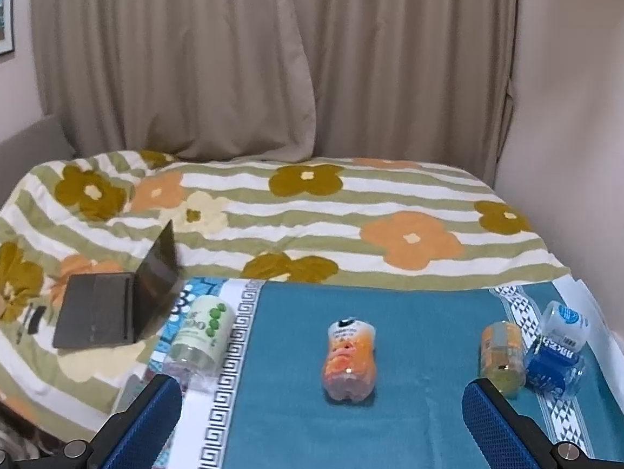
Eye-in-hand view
(1) The open laptop would fall on which page of a book spread, right or left, if the image is printed as-is?
Solution: Left.
(2) If the arms must not cross, with one working from the image's left and the other from its right, which object goes to the left arm, the green-dotted white cup located at 199,333 or the white-blue cup located at 564,322?
Solution: The green-dotted white cup.
(3) Rotate the picture 90 degrees clockwise. Does the yellow-orange cup located at 503,349 end up below or above the green-dotted white cup located at 199,333?
Solution: Below.
(4) Scanning the photo from right to left, which object comes up first: the white-blue cup located at 564,322 or the open laptop?
Solution: The white-blue cup.
(5) Would the open laptop lead if the open laptop and the orange cup located at 349,360 got reeled in toward the camera together?
Solution: No.
(6) Which way should the yellow-orange cup located at 503,349 slide to reach the nearer side edge of the photo, right or left?
Solution: Right.
